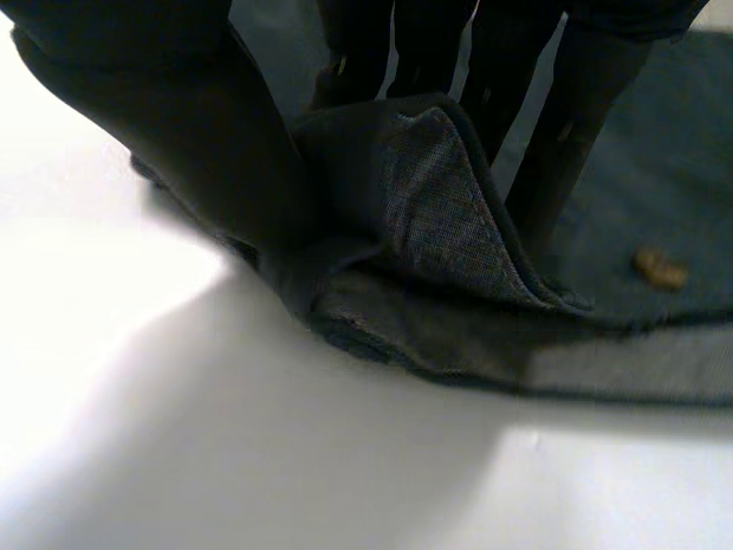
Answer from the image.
In this photo, of point column 51, row 180 and point column 173, row 367, the more distant one is point column 51, row 180.
The segment joining point column 173, row 367 and point column 549, row 531 has a length of 21.5 cm.
The camera sees point column 300, row 511 at a depth of 23.0 cm.
Point column 390, row 405 is at a depth of 25.9 cm.
As the crow flies, point column 64, row 375 to point column 316, row 484 is 15.2 cm.
From the viewpoint of this photo, point column 549, row 531 is 23.0 cm away.
The distance of point column 390, row 405 from point column 51, row 180 is about 27.9 cm.
The camera is separated from point column 64, row 375 by 25.6 cm.
